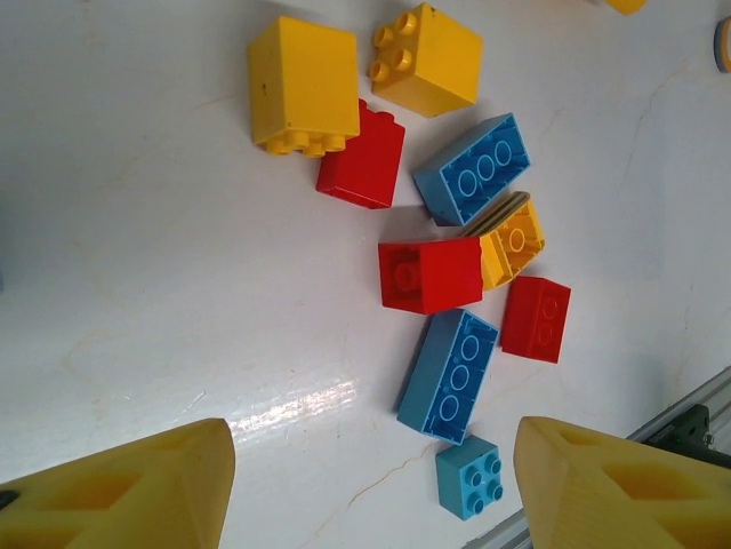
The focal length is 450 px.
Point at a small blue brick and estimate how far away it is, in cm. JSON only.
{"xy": [468, 468], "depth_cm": 24.3}
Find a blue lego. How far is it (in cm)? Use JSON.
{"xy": [455, 353], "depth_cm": 22.9}
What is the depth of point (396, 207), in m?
0.226
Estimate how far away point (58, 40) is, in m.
0.143
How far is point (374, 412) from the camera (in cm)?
22.5
